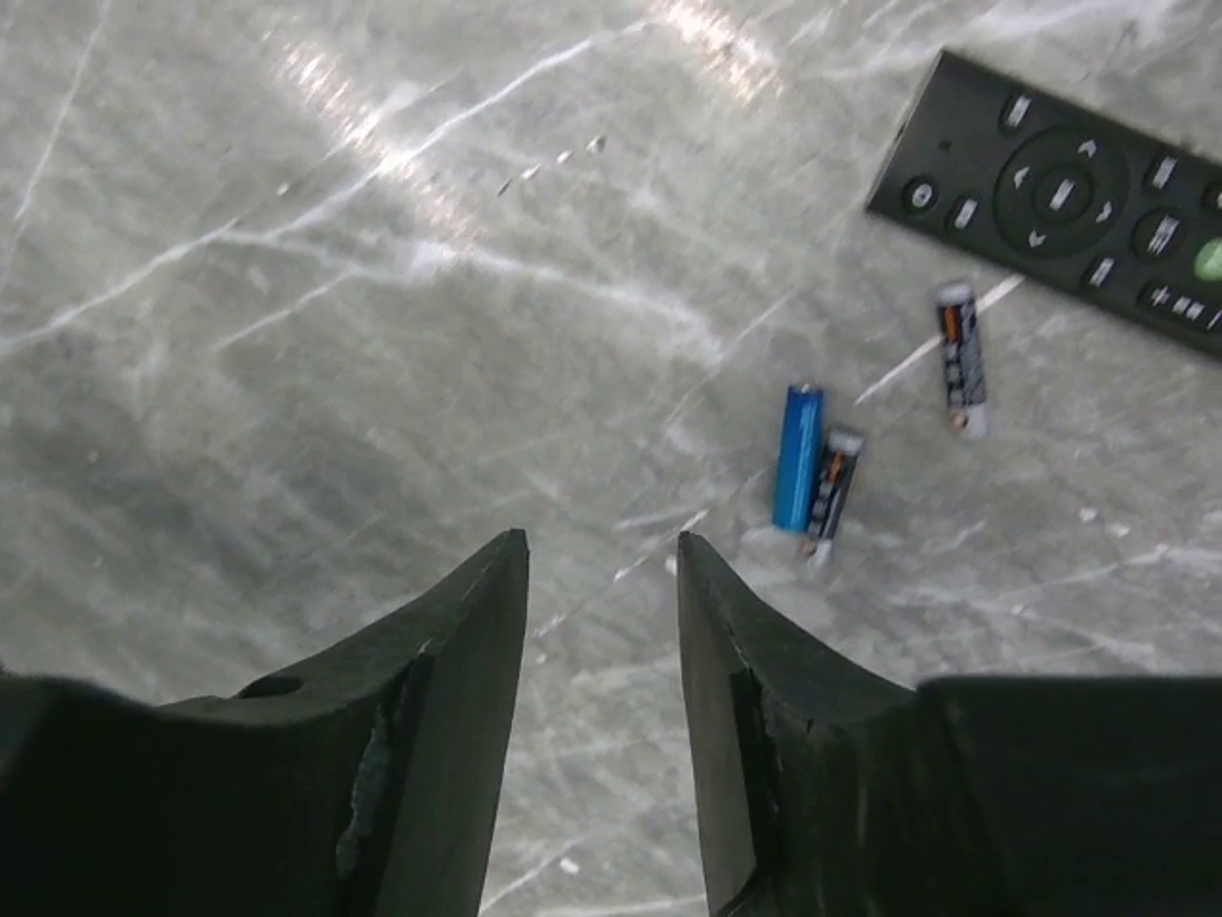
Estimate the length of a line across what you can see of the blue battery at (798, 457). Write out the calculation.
Real size ~ 4.3 cm
Endpoints: (789, 530), (808, 384)
Size in pixels = sqrt((808 - 789)**2 + (530 - 384)**2) = 147 px
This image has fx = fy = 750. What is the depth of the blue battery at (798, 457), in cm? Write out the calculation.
Depth = focal length * real size / size in pixels = 750 * 4.3 / 147 = 21.9 cm
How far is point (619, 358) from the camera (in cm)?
22.1
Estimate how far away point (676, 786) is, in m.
0.272
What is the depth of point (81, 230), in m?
0.235
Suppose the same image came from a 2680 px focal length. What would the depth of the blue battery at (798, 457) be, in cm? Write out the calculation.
Depth = focal length * real size / size in pixels = 2680 * 4.3 / 147 = 78.4 cm
